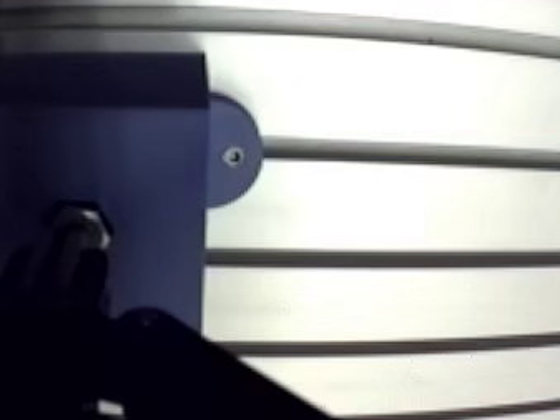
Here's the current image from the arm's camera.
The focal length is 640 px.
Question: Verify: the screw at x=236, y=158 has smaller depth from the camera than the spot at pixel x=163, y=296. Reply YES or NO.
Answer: NO.

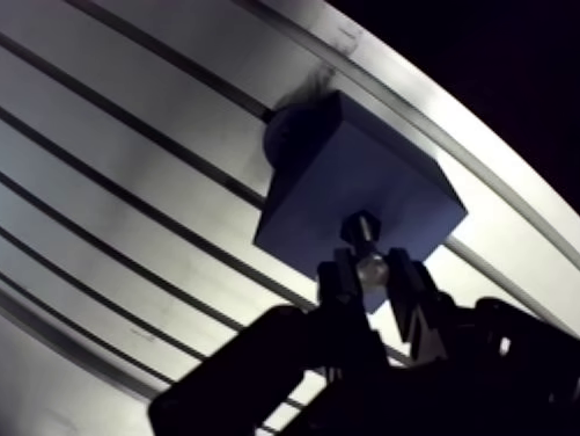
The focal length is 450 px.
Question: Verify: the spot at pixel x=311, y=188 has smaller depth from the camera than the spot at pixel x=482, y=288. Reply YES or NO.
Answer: YES.

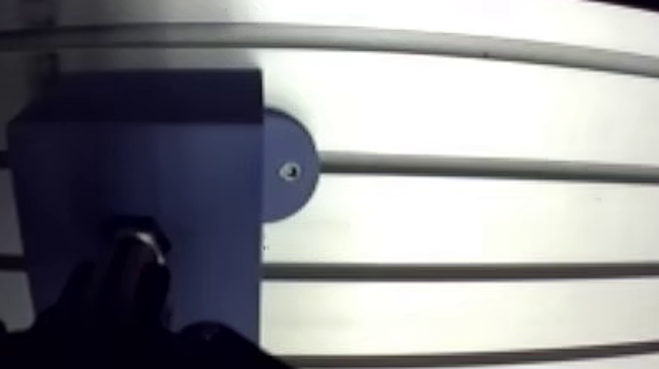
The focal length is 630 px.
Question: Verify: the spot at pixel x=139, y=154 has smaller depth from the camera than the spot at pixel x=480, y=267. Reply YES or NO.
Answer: YES.

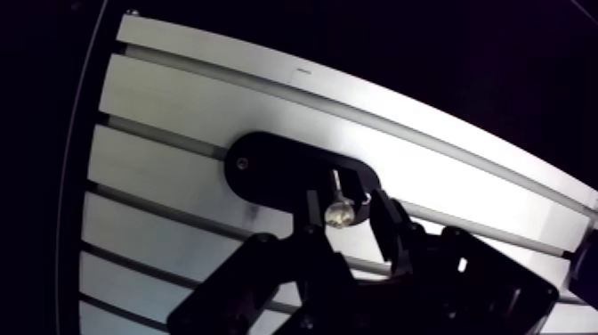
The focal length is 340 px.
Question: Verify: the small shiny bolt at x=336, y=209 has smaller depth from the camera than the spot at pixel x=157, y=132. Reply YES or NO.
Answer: YES.

